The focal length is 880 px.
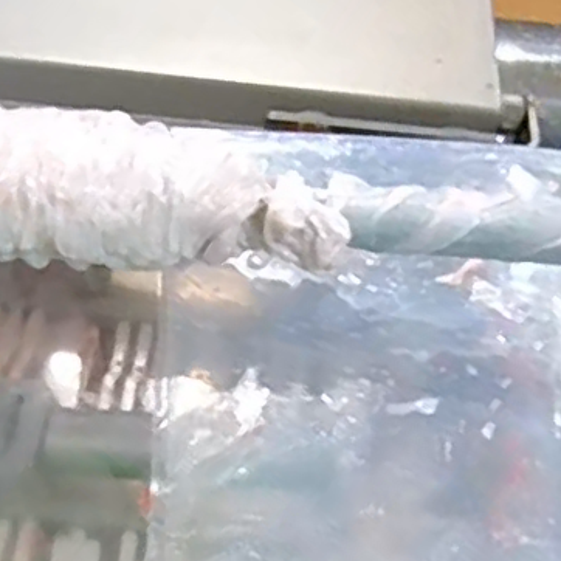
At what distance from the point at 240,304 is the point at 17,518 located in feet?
0.427

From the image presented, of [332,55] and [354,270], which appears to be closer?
[354,270]

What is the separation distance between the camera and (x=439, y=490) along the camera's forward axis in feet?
0.904

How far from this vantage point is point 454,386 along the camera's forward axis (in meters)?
0.295

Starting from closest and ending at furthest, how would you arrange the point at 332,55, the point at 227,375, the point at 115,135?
the point at 115,135 < the point at 227,375 < the point at 332,55

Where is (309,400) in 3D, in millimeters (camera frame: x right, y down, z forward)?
(9, 38, 284)

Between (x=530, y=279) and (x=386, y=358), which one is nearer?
(x=386, y=358)

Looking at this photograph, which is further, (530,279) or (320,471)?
(530,279)

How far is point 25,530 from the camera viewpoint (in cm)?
34.0

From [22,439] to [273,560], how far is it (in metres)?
0.111

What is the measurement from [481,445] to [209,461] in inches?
3.39

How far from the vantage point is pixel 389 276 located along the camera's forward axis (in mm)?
317

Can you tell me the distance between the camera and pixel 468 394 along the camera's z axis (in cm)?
29.5

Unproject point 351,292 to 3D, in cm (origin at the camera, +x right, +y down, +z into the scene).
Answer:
(2.4, 0.4, 31.0)

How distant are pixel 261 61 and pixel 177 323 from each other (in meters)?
0.213

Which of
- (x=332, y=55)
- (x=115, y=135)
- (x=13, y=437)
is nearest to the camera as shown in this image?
(x=115, y=135)

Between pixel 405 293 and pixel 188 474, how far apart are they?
0.332 ft

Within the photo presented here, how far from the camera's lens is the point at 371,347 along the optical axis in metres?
0.298

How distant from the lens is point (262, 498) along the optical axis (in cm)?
26.7

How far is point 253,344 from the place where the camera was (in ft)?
0.960

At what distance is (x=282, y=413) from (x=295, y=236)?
0.189 ft

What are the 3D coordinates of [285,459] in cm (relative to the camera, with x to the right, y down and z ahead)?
(0.1, 5.5, 27.4)

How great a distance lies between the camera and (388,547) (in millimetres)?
265
